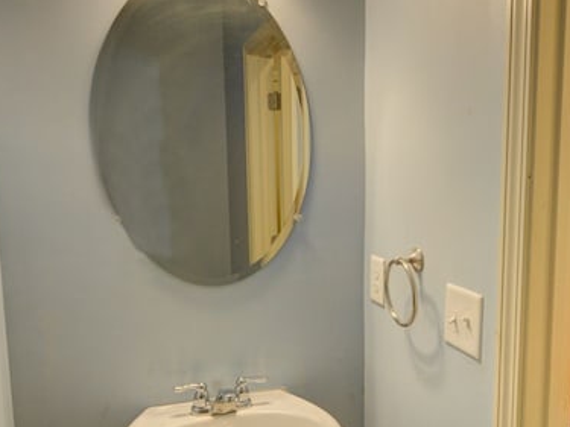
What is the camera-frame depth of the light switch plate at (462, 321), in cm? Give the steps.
Edge pixels: (464, 287), (462, 352)
True size across the line of sight: about 12.9 cm
Size in the image = sqrt((464 - 462)^2 + (352 - 287)^2) = 65 px
Focal length: about 510 px
Distance = focal length * true size / size in the image = 510 * 12.9 / 65 = 101.2 cm
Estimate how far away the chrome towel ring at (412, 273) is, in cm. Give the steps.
Edge pixels: (416, 248), (404, 328)
True size across the line of sight: about 18.7 cm
Size in the image = sqrt((416 - 404)^2 + (328 - 248)^2) = 81 px
Distance = focal length * true size / size in the image = 510 * 18.7 / 81 = 117.7 cm
